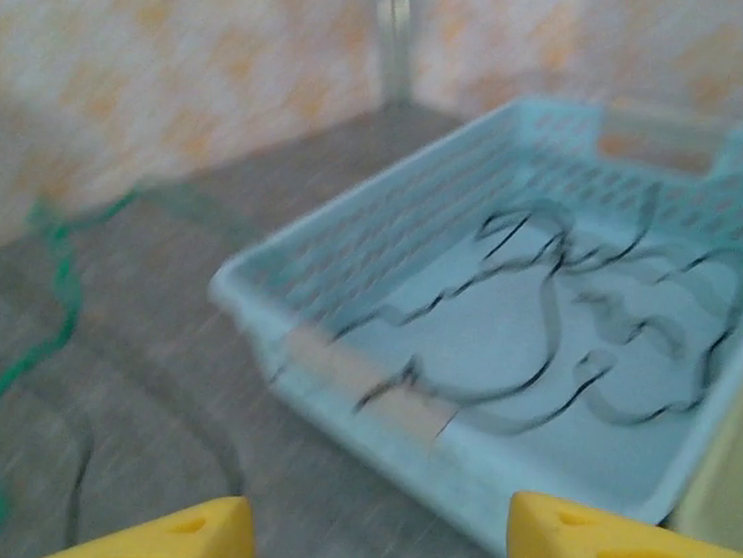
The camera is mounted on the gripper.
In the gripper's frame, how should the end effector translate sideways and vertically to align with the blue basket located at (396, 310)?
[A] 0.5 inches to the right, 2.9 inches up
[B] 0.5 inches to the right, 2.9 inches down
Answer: [B] 0.5 inches to the right, 2.9 inches down
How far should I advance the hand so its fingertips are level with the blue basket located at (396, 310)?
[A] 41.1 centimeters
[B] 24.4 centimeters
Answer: [B] 24.4 centimeters
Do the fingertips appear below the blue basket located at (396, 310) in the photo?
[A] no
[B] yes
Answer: [B] yes
